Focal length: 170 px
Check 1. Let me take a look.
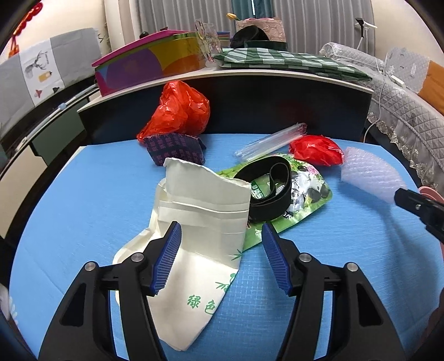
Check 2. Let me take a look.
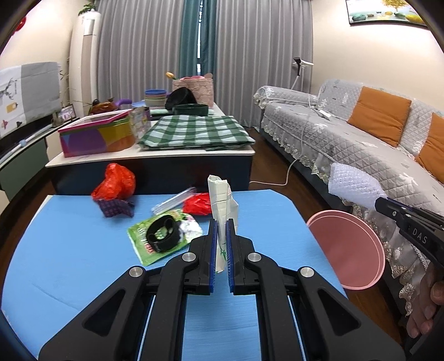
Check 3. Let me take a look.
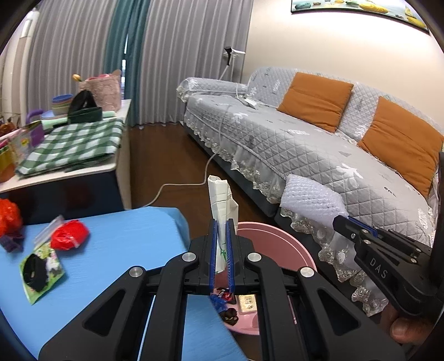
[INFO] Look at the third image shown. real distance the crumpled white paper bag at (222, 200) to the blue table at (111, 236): 9.4 in.
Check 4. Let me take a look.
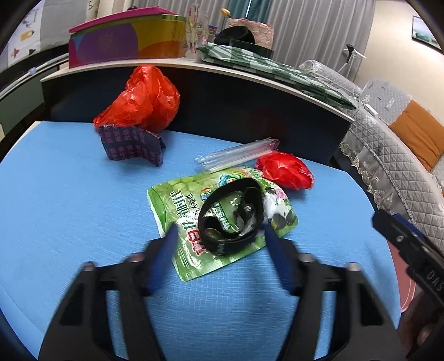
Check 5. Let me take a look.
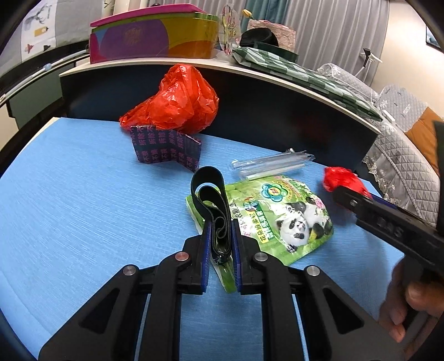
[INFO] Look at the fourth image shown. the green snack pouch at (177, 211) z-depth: 5.8 in.
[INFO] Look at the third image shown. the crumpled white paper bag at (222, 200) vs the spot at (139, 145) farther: The spot at (139, 145).
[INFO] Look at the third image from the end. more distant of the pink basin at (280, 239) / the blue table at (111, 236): The pink basin.
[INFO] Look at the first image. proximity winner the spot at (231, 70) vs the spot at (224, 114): The spot at (231, 70).
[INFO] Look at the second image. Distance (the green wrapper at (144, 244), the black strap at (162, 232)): 1.6 in.
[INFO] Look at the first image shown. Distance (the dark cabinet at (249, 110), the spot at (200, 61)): 5.2 in.
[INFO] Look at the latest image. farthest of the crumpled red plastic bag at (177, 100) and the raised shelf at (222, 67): The raised shelf.
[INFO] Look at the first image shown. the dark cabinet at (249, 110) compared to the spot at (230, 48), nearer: The dark cabinet at (249, 110).
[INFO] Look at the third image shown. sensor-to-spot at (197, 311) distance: 6.8 in.
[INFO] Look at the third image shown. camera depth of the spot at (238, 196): 35.7 in.
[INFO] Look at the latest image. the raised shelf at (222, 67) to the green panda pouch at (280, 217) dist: 6.9 in.
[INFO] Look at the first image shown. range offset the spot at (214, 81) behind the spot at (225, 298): 4.1 in.
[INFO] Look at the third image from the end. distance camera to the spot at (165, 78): 66.0 in.
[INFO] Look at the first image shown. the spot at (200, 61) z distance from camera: 9.6 in.
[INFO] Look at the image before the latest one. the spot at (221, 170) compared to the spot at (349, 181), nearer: The spot at (221, 170).
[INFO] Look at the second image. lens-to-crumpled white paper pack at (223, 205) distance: 5.0 in.
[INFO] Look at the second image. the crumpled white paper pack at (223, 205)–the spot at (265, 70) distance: 90.3 in.
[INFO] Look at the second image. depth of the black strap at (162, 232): 10.4 in.
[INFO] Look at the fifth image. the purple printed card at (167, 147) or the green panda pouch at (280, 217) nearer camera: The green panda pouch.
